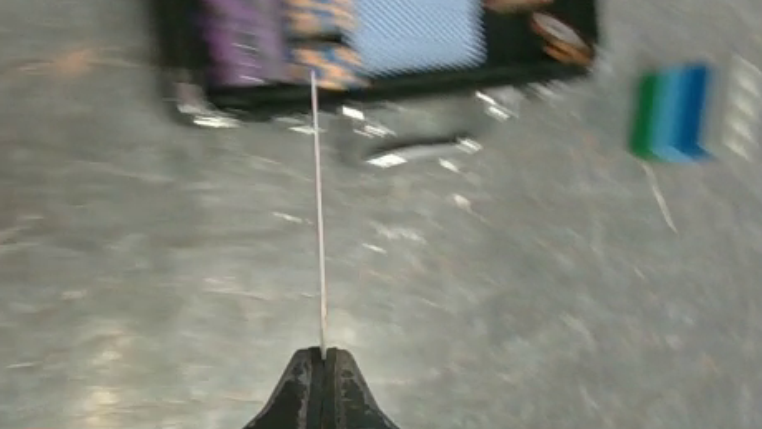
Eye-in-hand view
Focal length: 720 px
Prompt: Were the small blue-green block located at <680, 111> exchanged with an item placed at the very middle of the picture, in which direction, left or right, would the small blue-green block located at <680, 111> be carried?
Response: left

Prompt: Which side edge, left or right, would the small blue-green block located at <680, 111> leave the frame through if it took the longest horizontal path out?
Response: left

